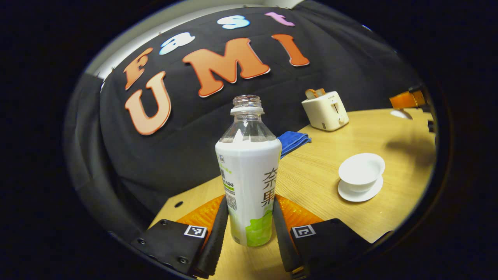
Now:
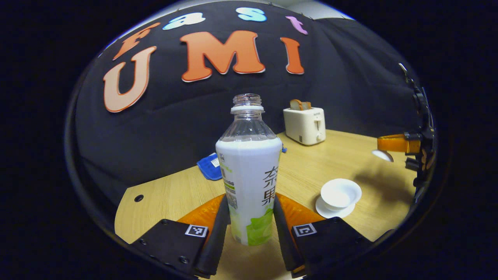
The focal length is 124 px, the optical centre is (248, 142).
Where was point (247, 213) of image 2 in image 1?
moved
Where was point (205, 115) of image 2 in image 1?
hidden
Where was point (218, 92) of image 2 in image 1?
hidden
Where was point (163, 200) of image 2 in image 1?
hidden
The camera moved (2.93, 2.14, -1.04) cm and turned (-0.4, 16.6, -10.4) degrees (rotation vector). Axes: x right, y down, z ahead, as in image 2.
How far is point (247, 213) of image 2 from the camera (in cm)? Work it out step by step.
In image 1: it moved, so can't triangulate
Depth ≈ 10.2 cm
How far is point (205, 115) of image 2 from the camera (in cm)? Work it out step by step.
In image 1: hidden, so can't triangulate
Depth ≈ 41.4 cm
